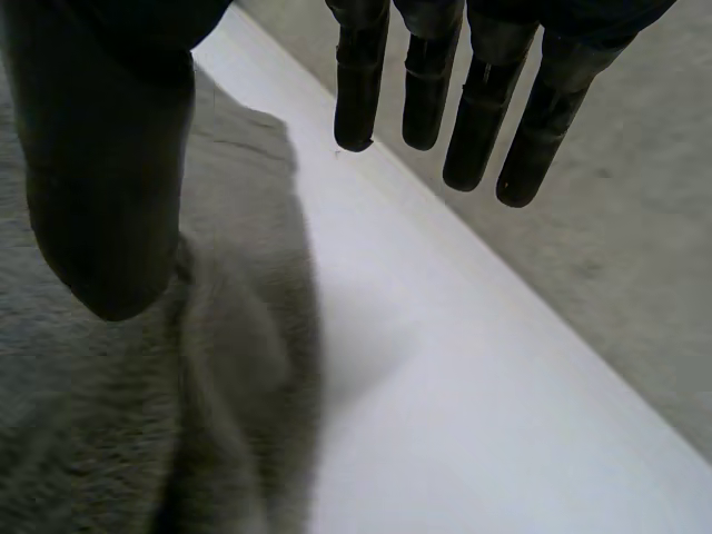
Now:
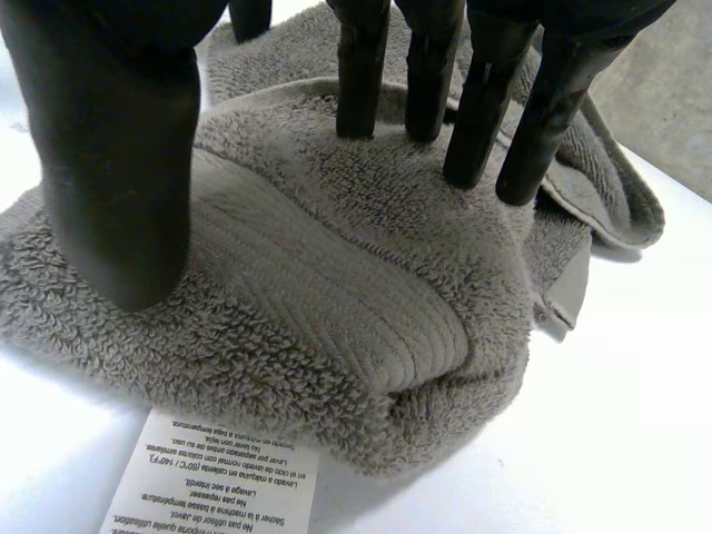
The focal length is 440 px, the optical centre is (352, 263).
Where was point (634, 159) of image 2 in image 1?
[492, 260]
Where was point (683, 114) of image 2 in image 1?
[538, 222]
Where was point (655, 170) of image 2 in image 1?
[511, 274]
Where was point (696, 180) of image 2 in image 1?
[546, 290]
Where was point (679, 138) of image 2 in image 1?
[533, 245]
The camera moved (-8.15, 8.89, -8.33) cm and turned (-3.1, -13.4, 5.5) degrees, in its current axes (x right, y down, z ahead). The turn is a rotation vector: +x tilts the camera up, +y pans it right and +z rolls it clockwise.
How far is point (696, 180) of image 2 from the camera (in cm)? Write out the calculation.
Match in image 1: (546, 290)
Lens distortion: small
Corrected for the turn = (546, 290) rotated by (3.1, 13.4, -5.5) degrees = (686, 241)
Disparity in y = 241 − 180 = 61 px
Pixels from centre = 241 − 263 = -22 px
Depth = (focal length × move down − pixels from centre × move ahead) ÷ disparity = (440 × 8.89 − (-22) × (-8.33)) ÷ 61 = (3911.6 − 183.26) ÷ 61 = 3728.34 ÷ 61 = 61.1 cm
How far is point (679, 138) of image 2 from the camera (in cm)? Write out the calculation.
Match in image 1: (533, 245)
Lens distortion: small
Corrected for the turn = (533, 245) rotated by (3.1, 13.4, -5.5) degrees = (666, 192)
Disparity in y = 192 − 138 = 54 px
Pixels from centre = 192 − 263 = -71 px
Depth = (focal length × move down − pixels from centre × move ahead) ÷ disparity = (440 × 8.89 − (-71) × (-8.33)) ÷ 54 = (3911.6 − 591.43) ÷ 54 = 3320.17 ÷ 54 = 61.5 cm
